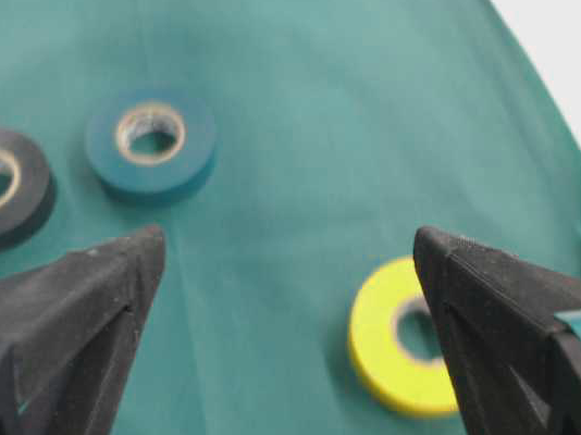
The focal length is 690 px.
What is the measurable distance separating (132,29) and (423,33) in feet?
0.62

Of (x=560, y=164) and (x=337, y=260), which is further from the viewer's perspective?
(x=560, y=164)

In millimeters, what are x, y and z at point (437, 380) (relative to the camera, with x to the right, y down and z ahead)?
(70, 77, 329)

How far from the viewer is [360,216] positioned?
1.279 feet

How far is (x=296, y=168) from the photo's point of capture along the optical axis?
40.3 cm

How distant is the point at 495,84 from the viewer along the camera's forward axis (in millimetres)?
440

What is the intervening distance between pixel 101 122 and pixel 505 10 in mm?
279

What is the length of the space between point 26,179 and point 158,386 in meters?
0.13

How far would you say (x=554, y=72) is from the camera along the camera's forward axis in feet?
1.47

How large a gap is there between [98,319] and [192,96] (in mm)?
293

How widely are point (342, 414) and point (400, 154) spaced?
0.516 feet

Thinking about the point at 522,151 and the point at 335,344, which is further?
the point at 522,151

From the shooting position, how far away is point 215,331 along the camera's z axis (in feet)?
1.16

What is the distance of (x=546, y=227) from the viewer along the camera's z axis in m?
0.39

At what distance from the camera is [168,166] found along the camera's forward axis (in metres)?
0.38

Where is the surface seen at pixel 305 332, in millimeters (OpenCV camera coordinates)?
(8, 59, 357)

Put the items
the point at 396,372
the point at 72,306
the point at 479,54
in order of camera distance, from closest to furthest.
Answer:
the point at 72,306 → the point at 396,372 → the point at 479,54

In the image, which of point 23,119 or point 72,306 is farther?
point 23,119

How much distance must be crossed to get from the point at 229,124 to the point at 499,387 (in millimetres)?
307

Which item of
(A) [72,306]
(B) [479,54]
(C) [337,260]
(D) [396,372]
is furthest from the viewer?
(B) [479,54]

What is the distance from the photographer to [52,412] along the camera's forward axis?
12.8cm

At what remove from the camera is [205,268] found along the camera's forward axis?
370mm

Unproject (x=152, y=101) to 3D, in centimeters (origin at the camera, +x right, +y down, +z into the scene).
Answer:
(-7.9, -6.7, 39.8)
